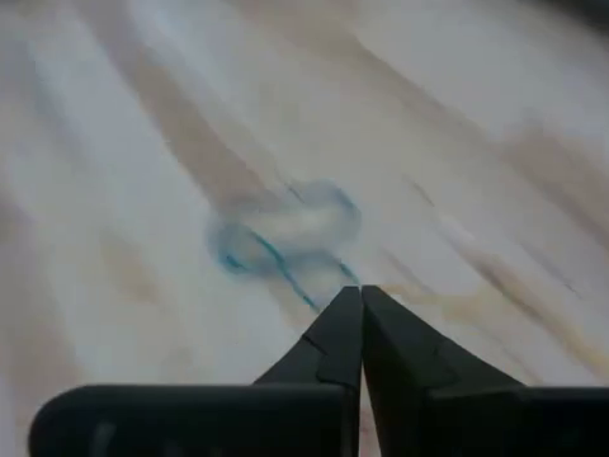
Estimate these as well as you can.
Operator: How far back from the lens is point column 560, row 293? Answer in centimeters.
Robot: approx. 16.3 cm
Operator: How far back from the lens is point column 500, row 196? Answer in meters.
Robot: approx. 0.188 m
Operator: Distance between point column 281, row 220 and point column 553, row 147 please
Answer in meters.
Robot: approx. 0.138 m
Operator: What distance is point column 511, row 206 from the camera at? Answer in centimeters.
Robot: approx. 18.5 cm
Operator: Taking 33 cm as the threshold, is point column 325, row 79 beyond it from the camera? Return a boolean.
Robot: false
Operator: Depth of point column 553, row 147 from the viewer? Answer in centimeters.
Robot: approx. 19.4 cm
